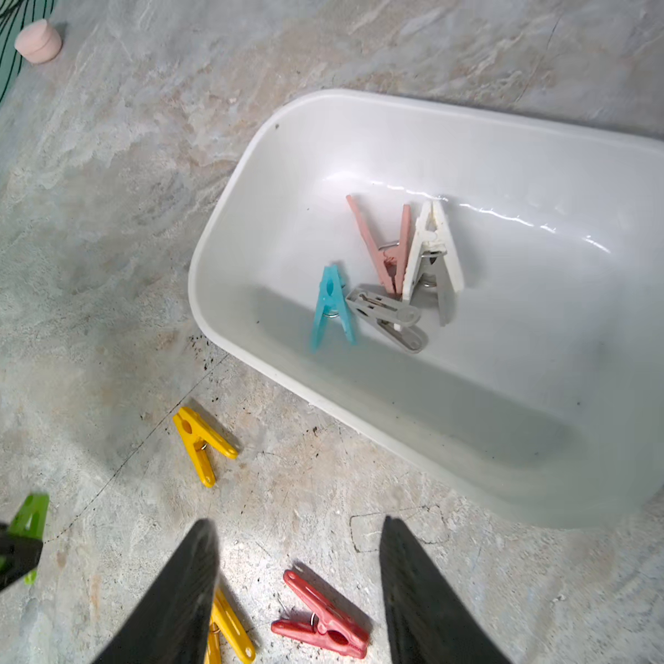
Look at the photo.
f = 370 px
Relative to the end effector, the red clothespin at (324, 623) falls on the right.
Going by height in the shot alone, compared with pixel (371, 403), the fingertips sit lower.
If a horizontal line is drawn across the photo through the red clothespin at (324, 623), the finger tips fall above it.
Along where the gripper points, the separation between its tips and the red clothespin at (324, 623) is 56 millimetres.
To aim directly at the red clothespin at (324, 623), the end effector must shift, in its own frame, down.
